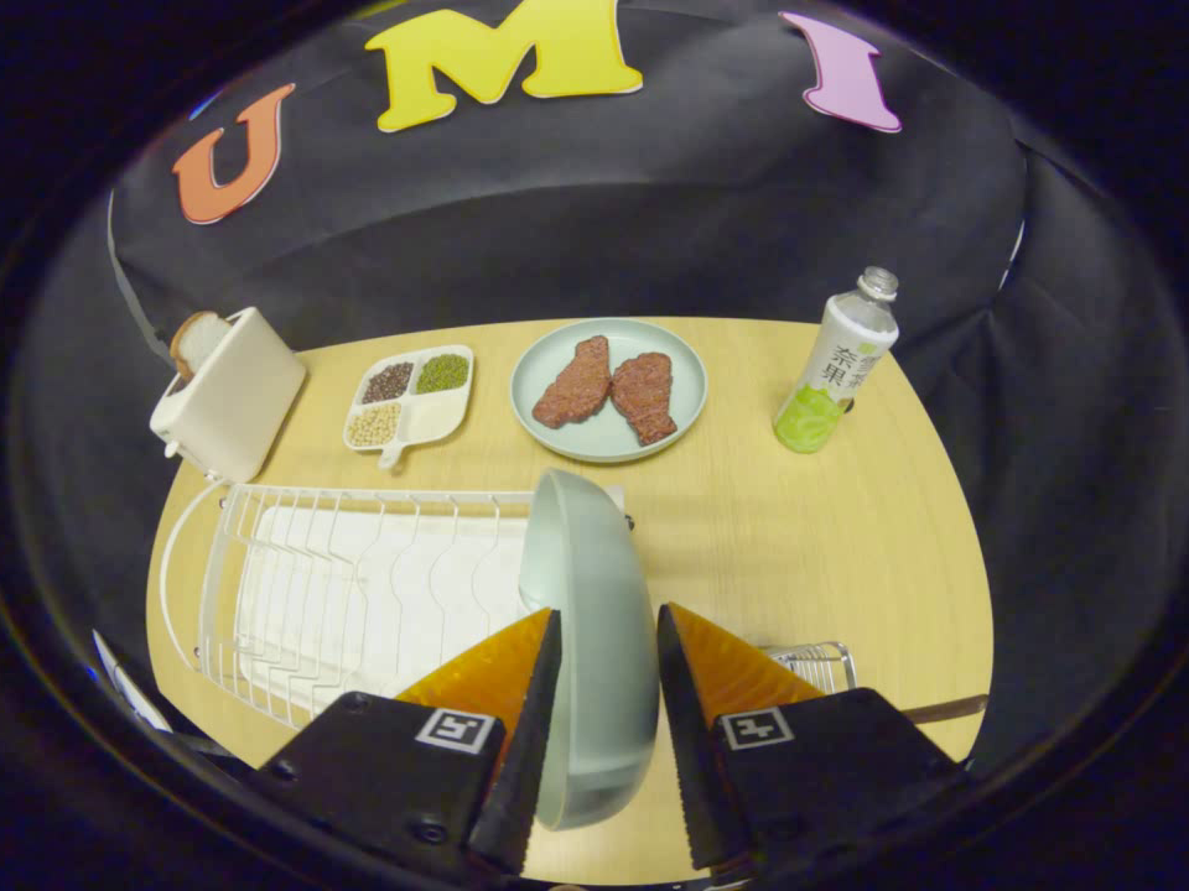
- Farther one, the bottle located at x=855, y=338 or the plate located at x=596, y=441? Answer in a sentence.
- Seen from the camera, of the bottle located at x=855, y=338 and the plate located at x=596, y=441 the further one is the plate.
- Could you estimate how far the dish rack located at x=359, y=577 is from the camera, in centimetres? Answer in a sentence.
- The distance between the lens and the dish rack located at x=359, y=577 is 30.2 cm.
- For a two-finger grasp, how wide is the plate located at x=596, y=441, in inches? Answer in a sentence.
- The estimated width of the plate located at x=596, y=441 is 8.3 in.
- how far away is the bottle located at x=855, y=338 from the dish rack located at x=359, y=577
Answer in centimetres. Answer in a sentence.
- The Euclidean distance from the dish rack located at x=359, y=577 to the bottle located at x=855, y=338 measures 47.5 cm.
